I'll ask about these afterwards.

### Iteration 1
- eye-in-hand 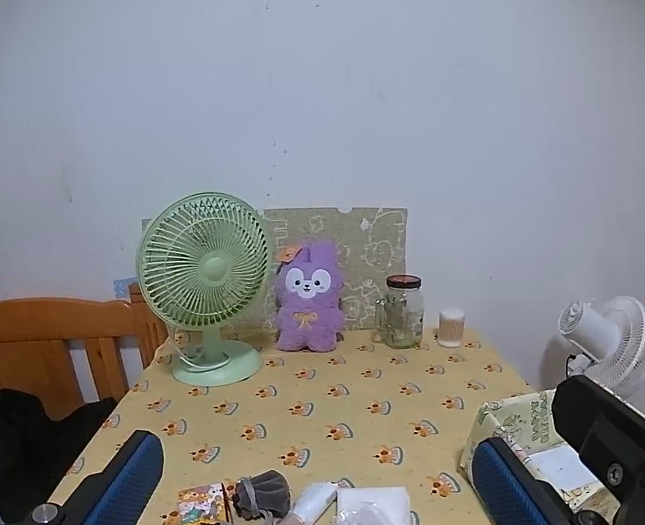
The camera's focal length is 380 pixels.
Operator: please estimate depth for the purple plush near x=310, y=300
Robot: The purple plush near x=310, y=300 sits about 29.5in away.
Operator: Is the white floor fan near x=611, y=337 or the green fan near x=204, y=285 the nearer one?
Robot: It looks like the green fan is nearer.
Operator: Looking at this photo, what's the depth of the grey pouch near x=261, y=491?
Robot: Estimated at 12.4in.
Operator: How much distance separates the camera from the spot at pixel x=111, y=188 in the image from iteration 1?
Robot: Depth: 30.6in.
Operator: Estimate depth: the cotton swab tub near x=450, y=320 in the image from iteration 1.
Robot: Estimated at 29.6in.

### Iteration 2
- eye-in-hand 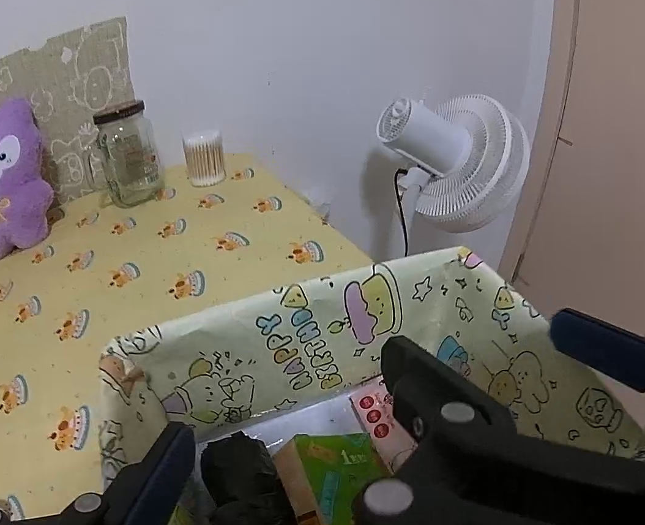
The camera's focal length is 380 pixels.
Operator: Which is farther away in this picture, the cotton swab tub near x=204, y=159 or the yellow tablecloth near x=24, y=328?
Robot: The cotton swab tub is more distant.
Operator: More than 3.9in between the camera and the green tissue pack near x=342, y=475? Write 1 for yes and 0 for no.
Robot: 1
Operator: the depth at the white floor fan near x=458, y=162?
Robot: It's roughly 25.7in from the lens.

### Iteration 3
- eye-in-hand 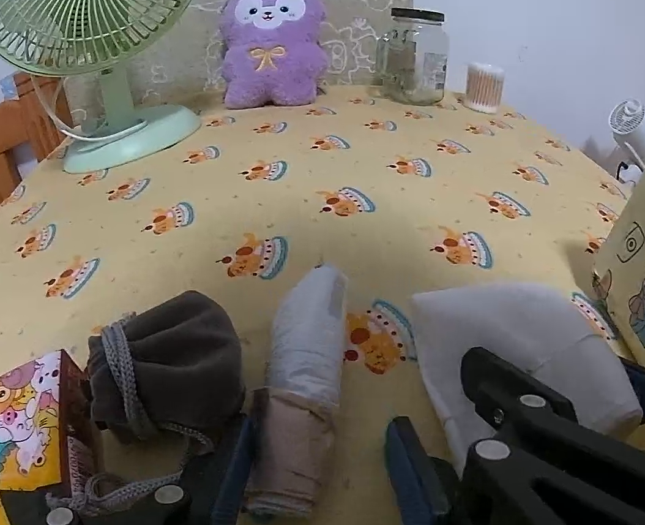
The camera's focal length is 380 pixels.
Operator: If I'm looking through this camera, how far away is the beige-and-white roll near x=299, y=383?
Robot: 4.6in or so.

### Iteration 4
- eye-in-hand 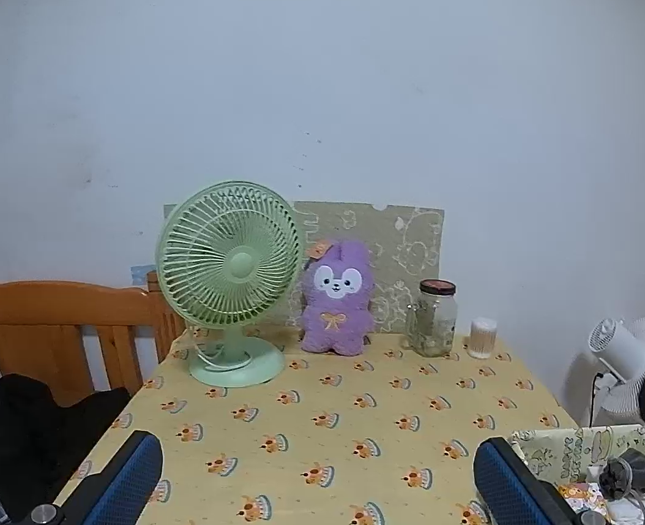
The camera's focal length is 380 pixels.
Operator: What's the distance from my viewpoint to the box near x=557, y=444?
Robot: 11.9in.
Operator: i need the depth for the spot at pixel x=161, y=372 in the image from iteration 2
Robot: About 6.1in.
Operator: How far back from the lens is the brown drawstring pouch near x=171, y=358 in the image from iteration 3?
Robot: 4.2in, roughly.
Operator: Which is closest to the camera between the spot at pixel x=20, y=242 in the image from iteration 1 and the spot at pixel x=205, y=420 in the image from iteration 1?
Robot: The spot at pixel x=205, y=420 in the image from iteration 1.
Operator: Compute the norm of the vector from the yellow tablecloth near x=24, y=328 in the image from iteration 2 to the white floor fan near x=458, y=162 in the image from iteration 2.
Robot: I'd say 27.6in.
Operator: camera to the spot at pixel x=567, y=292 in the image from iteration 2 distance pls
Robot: It's 40.8in away.
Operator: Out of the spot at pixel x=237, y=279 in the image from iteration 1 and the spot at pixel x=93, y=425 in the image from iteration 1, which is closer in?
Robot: The spot at pixel x=237, y=279 in the image from iteration 1 is the nearer one.
